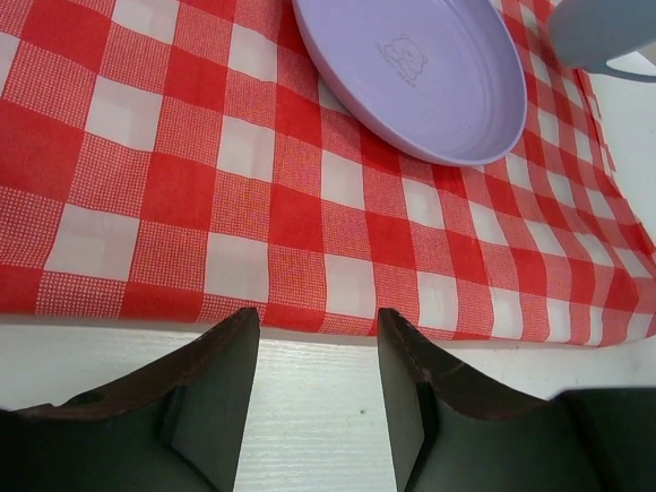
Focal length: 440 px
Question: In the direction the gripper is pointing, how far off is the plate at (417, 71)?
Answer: 22.9 centimeters

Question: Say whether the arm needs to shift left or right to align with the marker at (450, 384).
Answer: I don't see any marker in this image.

